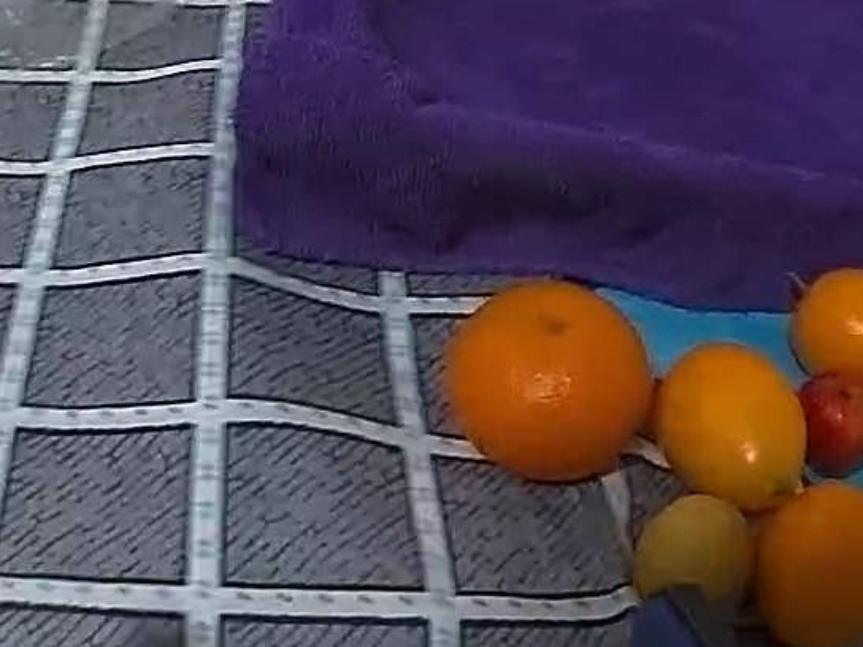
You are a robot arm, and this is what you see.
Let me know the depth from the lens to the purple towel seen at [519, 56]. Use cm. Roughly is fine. roughly 29 cm
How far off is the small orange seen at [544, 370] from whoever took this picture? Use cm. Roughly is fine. roughly 18 cm
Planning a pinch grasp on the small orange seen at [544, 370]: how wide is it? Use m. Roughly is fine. roughly 0.04 m
